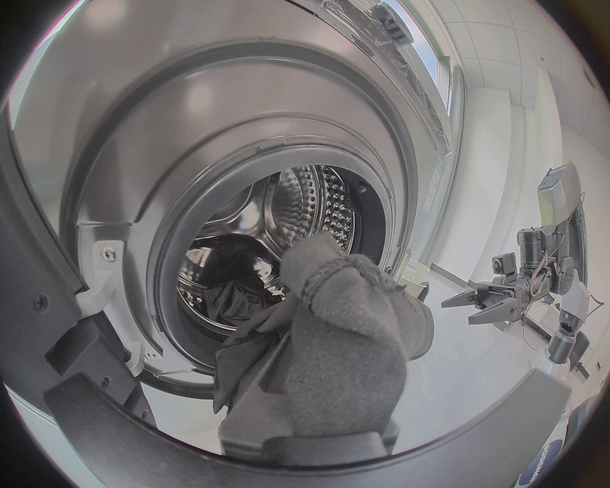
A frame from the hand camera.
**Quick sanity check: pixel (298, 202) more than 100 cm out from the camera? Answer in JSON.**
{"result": false}

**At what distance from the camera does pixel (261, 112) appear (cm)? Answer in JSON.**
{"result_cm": 8.8}

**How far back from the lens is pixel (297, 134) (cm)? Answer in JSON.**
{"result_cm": 10.6}

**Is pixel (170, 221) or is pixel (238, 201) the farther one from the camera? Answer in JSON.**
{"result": "pixel (238, 201)"}

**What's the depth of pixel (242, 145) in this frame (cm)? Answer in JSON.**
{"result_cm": 8.9}

